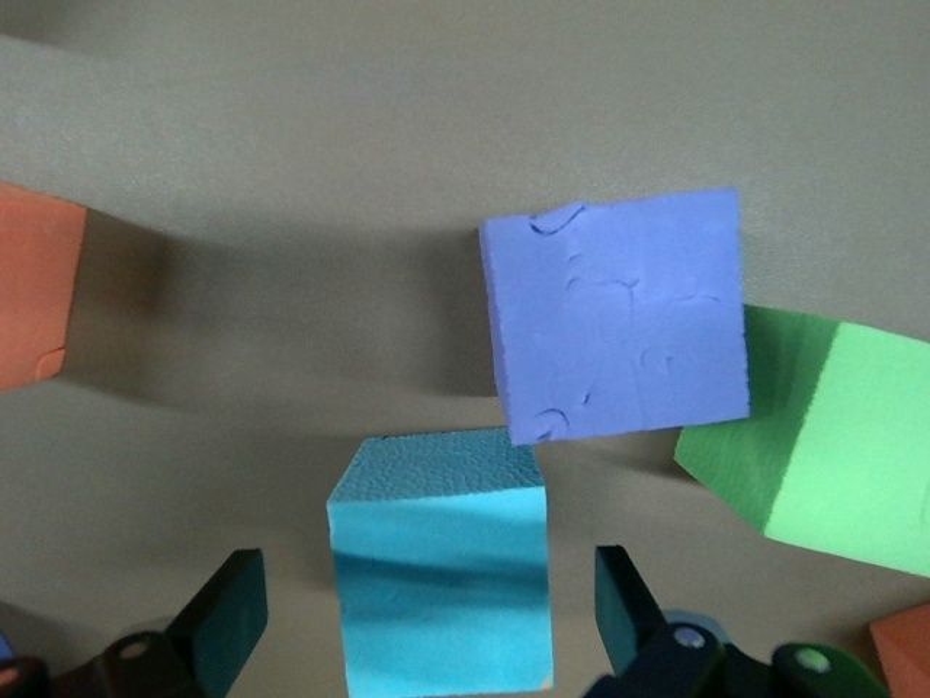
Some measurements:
To drag the green block at pixel (824, 468) away from the orange-red block at pixel (39, 226), should I pull it rightward in the picture?

yes

Which of the light blue block at pixel (438, 515) or the purple block at pixel (615, 298) could be slid left, as the camera sees it, without getting any closer to the other?

the light blue block

Which way, left or right in the camera view, would the orange-red block at pixel (39, 226) need to slide to close the horizontal gap with the purple block at pixel (615, 298)?

right

If the screen darkens row by row starting at the bottom, which of the purple block at pixel (615, 298) or the green block at pixel (824, 468) goes dark first?

the green block

